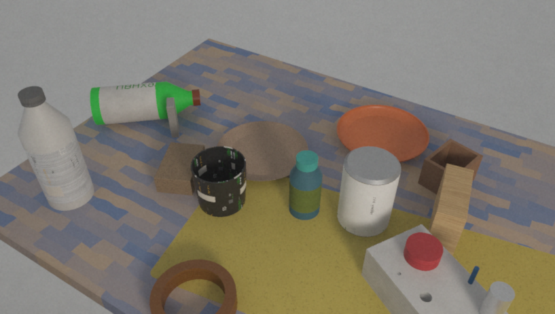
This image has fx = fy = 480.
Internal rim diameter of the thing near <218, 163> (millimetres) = 74
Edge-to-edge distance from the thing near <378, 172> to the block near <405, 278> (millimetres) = 42
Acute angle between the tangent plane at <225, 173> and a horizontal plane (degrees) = 86
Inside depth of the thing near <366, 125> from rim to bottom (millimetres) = 12
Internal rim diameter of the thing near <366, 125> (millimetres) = 152
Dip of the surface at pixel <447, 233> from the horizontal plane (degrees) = 90
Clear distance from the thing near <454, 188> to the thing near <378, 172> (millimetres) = 55
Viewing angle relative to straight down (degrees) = 48
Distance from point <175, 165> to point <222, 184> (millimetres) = 121
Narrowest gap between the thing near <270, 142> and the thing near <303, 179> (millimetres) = 40
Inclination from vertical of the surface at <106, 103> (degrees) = 41
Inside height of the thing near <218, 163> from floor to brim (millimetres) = 65
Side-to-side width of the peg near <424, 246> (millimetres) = 43
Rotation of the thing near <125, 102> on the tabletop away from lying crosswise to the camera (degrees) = 9
